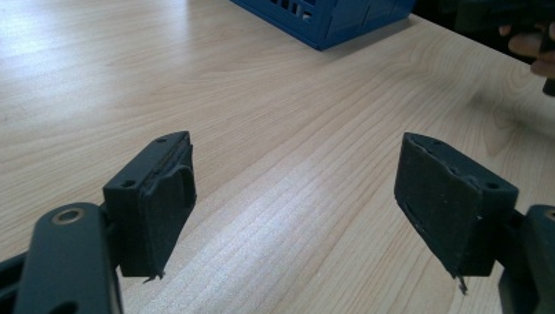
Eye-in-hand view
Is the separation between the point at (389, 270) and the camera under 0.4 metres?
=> Yes
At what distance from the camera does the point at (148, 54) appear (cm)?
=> 27.5 centimetres
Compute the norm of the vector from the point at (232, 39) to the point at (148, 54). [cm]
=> 9.2 centimetres
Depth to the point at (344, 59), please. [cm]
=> 34.0 centimetres
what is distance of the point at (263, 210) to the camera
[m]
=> 0.183 metres
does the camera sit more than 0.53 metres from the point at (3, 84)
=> No
